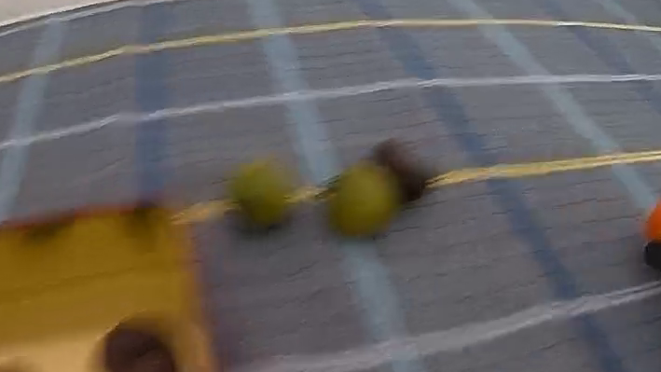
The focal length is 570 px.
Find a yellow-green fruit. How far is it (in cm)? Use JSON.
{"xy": [361, 196], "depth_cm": 28.8}
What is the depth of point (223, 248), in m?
0.298
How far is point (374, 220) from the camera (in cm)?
29.1
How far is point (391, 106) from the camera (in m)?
0.396
